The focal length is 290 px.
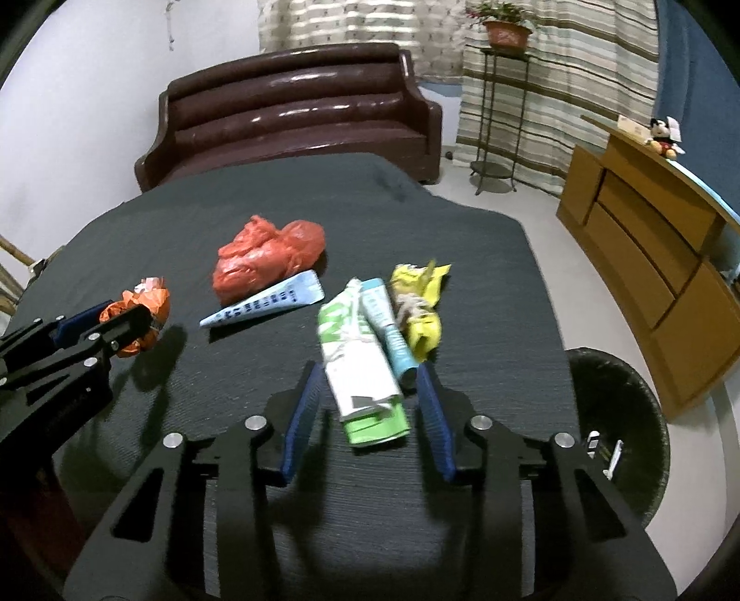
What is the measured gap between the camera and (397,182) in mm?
379

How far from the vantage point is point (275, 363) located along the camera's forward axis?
0.153 m

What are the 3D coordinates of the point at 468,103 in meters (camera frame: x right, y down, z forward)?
(0.667, -1.358, 1.558)

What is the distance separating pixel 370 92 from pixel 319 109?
38.9 cm

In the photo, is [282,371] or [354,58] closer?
[282,371]

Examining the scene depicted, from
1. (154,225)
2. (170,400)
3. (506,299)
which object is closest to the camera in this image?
(170,400)

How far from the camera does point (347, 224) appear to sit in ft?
0.837

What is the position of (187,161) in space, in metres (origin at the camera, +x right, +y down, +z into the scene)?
(-1.202, -0.898, 1.411)

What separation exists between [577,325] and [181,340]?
111.7 cm

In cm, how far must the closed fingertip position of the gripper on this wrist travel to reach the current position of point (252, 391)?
6.8

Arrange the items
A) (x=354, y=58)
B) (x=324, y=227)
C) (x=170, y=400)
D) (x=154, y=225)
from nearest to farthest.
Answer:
1. (x=170, y=400)
2. (x=324, y=227)
3. (x=154, y=225)
4. (x=354, y=58)

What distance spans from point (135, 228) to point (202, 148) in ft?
5.492

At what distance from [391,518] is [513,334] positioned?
0.125m

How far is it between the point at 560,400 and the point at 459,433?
98mm

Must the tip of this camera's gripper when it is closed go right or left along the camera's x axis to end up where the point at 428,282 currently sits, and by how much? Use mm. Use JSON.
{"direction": "right", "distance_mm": 35}

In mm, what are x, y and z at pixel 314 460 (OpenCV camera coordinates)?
(-26, 74, 114)

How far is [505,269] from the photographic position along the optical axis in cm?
20.4

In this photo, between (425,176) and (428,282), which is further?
(425,176)

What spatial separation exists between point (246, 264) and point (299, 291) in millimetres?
39

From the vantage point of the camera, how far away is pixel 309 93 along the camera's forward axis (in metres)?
1.518

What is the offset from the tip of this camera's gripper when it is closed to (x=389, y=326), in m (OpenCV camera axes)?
(0.007, -0.023, 0.010)

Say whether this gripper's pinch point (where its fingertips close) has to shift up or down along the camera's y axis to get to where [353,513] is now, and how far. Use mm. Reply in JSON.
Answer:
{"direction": "down", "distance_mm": 54}

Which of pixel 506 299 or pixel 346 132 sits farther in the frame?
pixel 346 132

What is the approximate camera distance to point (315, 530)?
0.089 m

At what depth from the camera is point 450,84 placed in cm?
156.1

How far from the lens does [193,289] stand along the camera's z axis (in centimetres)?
19.9

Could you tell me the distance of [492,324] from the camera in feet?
0.550
